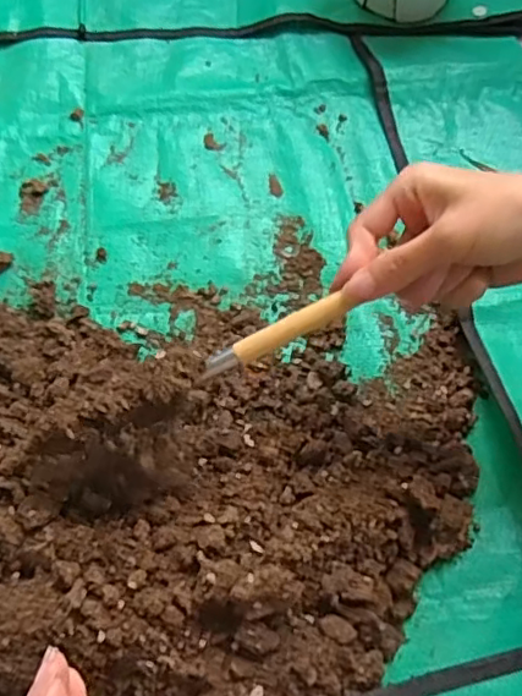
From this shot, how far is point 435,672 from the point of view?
1.254 ft

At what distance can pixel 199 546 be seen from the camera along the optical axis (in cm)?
36.0

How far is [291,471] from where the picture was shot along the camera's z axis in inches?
16.00

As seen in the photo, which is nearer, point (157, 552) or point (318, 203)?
point (157, 552)

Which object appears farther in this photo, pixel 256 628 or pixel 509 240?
pixel 256 628

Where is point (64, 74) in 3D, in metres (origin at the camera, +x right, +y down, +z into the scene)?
(-0.162, -0.225, 0.536)

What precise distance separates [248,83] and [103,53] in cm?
12.6

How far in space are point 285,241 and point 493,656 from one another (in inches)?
11.08

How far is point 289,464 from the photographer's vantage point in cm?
40.7

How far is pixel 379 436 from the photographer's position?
1.426 feet

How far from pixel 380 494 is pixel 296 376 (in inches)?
3.65

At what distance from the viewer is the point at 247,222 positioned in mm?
493

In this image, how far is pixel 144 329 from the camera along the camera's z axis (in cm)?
45.5

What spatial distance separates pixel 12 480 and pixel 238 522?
0.125 m

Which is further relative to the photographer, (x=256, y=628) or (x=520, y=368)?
(x=520, y=368)

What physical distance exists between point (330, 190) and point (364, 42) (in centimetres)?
15.3

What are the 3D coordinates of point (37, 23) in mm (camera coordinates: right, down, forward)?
(-191, -277, 551)

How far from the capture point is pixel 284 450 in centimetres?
40.6

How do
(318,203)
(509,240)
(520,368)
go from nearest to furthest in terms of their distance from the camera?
(509,240)
(520,368)
(318,203)

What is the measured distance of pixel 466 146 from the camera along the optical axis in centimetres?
52.9

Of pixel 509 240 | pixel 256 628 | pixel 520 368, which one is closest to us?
pixel 509 240

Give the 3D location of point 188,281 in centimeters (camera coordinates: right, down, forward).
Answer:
(-5.1, -4.7, 47.1)

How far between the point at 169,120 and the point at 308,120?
11.0cm
